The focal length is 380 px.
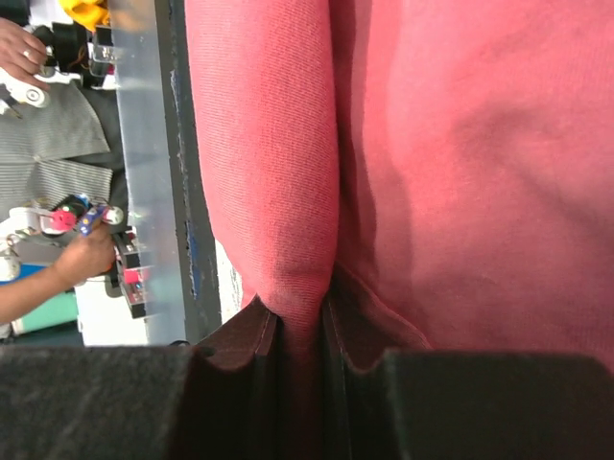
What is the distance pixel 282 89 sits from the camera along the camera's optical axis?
99mm

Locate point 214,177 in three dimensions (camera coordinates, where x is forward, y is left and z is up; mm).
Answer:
(112, 28, 17)

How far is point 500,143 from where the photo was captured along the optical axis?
3.14 inches

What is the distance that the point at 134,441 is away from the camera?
0.03m

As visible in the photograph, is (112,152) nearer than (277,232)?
No

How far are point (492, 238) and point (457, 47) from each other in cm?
4.4

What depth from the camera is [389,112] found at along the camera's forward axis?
10.3cm

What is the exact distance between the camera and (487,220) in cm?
8.5

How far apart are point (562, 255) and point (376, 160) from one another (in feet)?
0.18

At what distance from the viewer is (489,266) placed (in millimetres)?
86

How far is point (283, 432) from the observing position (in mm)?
104

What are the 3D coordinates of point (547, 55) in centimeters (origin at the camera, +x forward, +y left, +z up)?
(7.0, -4.5, 3.4)

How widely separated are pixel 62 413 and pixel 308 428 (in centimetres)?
8.9

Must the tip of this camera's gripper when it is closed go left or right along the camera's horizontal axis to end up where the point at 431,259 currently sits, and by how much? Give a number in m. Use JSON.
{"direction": "right", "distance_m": 0.034}

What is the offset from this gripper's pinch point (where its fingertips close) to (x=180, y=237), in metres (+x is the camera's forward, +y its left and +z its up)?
(0.239, 0.129, 0.016)

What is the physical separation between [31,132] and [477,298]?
98.7cm

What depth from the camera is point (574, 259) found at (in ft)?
0.23

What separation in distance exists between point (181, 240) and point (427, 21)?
34.0 centimetres

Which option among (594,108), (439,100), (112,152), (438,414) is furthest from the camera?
(112,152)

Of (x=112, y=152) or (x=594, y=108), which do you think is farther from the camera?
(x=112, y=152)

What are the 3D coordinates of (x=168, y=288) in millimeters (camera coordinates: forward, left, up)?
(497, 184, -72)

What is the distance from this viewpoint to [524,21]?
72mm

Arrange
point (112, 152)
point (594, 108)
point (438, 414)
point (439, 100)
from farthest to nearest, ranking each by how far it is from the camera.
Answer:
point (112, 152)
point (439, 100)
point (594, 108)
point (438, 414)

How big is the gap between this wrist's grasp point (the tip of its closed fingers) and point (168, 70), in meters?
0.29

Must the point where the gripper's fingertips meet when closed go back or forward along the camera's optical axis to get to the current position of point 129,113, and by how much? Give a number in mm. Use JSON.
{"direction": "forward", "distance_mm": 453}

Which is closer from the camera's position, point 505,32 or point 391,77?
point 505,32

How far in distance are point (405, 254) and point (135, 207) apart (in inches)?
26.61
